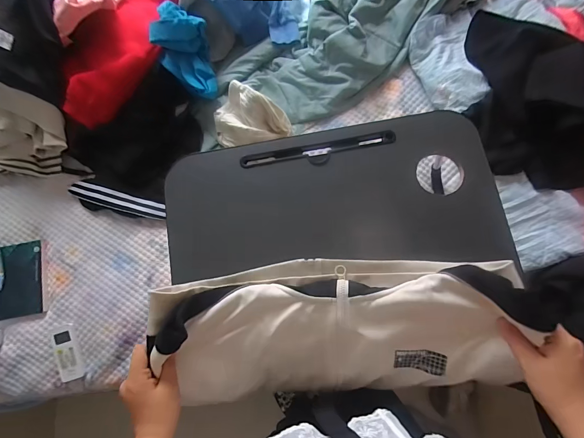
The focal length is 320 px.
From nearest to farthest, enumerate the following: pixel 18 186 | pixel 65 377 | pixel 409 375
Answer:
pixel 409 375 < pixel 65 377 < pixel 18 186

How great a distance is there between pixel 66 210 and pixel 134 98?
34.5 cm

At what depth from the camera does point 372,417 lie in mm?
438

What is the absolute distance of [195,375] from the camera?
1.506ft

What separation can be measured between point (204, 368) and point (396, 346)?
0.279m

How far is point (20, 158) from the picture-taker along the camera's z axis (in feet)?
2.794

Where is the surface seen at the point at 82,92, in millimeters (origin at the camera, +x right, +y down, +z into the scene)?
(-508, -304, 795)

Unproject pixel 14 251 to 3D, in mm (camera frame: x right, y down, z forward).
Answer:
(-714, 85, 824)

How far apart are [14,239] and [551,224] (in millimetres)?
1339

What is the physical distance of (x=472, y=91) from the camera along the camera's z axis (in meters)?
0.841

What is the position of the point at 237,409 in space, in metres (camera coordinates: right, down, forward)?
(-0.193, 0.673, 1.112)

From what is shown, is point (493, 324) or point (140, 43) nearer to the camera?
point (493, 324)

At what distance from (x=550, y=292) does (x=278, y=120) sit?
0.743 metres

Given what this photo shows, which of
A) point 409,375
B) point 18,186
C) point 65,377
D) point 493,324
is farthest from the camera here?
point 18,186

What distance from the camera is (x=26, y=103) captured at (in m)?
0.762

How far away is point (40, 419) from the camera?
115.0 cm

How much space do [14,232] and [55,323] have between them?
0.273 metres

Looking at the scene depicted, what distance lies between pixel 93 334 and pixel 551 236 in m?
1.124

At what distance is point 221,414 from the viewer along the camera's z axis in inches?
42.80

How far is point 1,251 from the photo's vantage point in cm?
82.3

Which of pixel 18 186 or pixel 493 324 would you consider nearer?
pixel 493 324

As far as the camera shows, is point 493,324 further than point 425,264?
No

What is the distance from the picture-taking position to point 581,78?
750 mm
